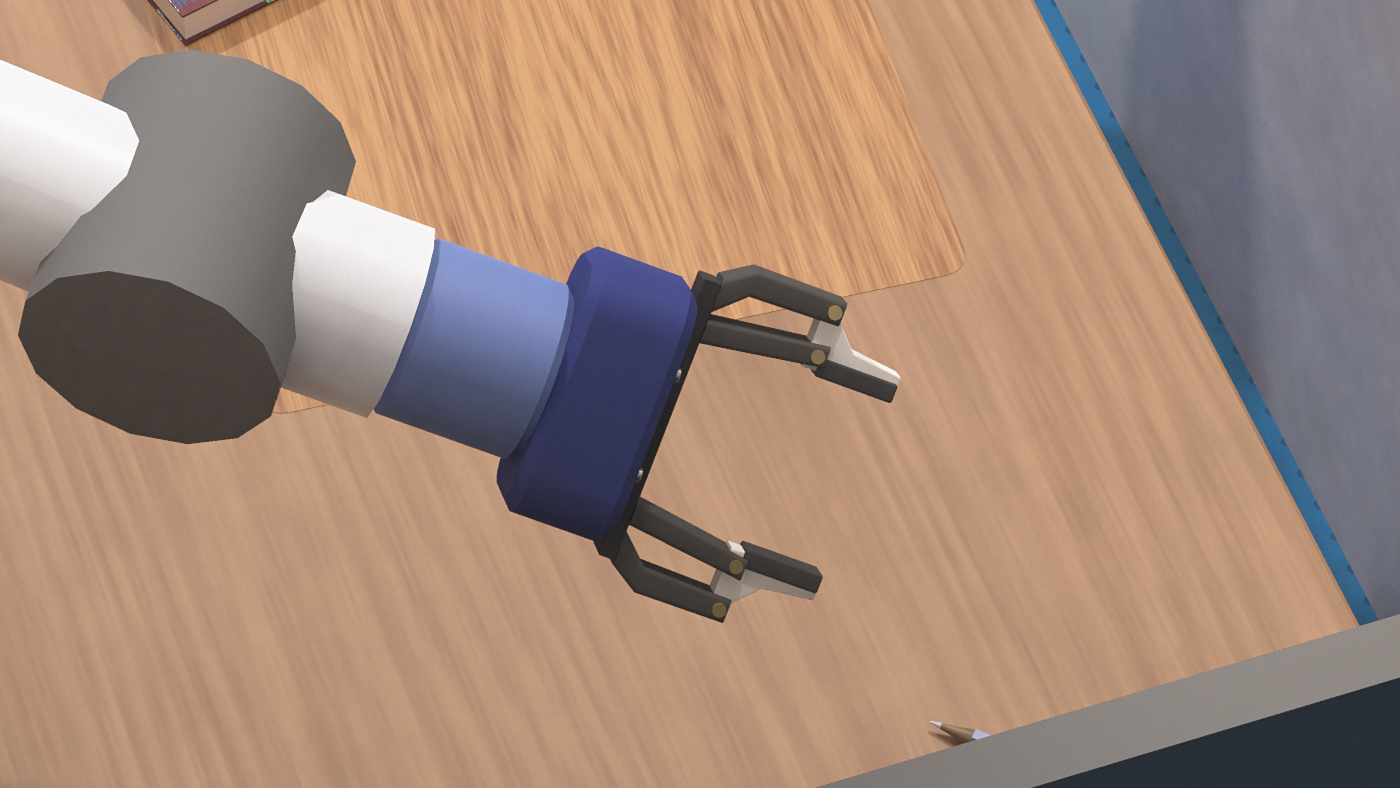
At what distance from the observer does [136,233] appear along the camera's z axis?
173.5 cm

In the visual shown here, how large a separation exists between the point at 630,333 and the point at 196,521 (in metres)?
0.283

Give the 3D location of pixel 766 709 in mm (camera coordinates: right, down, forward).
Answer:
(23, 108, 1961)

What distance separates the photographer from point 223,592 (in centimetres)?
198.8

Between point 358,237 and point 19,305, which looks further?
point 19,305

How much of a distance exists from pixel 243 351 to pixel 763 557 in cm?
18.8

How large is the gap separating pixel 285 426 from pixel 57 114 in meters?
0.296

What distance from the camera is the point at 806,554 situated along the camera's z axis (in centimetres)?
200.0

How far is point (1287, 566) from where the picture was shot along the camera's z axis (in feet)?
6.559

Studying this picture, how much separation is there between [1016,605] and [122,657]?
1.019ft

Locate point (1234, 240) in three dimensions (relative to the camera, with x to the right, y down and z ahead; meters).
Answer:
(0.269, -0.077, 2.871)

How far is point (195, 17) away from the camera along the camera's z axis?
7.001ft

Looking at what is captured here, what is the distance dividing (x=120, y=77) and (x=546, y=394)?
0.168m

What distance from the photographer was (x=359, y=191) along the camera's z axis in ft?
6.881

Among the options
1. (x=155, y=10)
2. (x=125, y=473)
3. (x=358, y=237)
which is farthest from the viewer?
(x=155, y=10)

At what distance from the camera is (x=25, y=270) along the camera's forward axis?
1761 mm

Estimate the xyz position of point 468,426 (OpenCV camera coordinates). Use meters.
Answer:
(-0.072, 0.010, 1.785)

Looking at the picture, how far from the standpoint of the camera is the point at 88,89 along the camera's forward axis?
83.70 inches

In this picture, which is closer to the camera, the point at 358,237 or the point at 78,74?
the point at 358,237

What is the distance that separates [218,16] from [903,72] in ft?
0.845

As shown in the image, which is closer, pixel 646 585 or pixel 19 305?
pixel 646 585

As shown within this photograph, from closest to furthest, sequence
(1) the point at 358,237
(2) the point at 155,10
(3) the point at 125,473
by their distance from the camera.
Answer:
(1) the point at 358,237 → (3) the point at 125,473 → (2) the point at 155,10

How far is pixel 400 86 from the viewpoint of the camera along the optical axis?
212.8 cm
